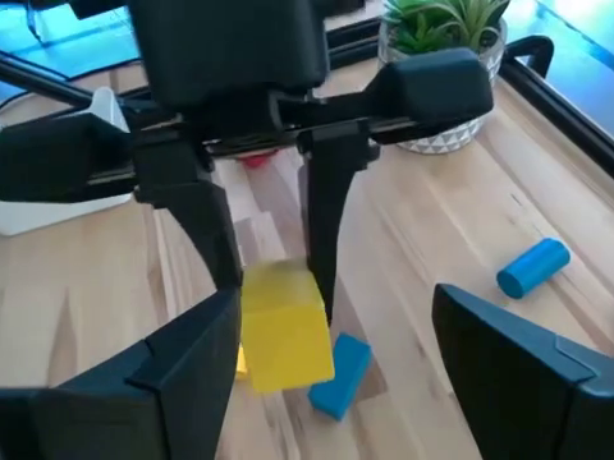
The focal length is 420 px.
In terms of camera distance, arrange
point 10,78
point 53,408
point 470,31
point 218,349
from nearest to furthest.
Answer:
1. point 53,408
2. point 218,349
3. point 470,31
4. point 10,78

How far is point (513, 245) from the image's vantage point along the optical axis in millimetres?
425

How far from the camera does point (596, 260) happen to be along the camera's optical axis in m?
0.406

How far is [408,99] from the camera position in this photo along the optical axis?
7.21 inches

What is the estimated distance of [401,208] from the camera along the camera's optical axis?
467mm

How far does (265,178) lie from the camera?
1.695 ft

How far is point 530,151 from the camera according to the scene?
496mm

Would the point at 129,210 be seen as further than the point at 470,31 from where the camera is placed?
Yes

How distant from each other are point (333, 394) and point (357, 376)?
2.6 centimetres

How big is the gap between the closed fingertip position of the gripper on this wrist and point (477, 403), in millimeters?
40

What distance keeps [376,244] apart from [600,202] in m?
0.244

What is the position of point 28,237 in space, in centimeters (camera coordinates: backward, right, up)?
(-49.9, -34.2, -0.9)

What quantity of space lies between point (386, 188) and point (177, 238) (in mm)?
250

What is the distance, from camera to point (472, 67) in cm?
19.0

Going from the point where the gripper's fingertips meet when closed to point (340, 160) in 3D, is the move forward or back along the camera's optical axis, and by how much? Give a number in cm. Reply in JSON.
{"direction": "forward", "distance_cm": 7.2}

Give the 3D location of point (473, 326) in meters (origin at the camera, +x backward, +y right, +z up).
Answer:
(-0.085, 0.034, -0.020)

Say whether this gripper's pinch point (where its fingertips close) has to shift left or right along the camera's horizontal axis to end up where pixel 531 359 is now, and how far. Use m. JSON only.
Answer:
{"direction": "right", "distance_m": 0.028}

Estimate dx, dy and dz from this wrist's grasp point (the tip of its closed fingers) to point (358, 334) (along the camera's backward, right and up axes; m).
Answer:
(-0.278, 0.040, -0.079)

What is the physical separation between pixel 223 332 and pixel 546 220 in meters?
0.445

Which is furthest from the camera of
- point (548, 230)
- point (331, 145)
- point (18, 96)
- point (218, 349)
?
point (18, 96)

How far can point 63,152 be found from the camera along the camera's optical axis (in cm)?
15.3

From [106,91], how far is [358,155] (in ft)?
1.522

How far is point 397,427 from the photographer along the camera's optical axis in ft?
1.111

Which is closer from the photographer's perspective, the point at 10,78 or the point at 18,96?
the point at 10,78

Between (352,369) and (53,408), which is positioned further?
(352,369)

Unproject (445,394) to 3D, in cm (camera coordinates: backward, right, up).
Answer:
(-35.0, 11.7, -13.9)

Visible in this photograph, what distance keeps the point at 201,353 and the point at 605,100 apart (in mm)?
1906
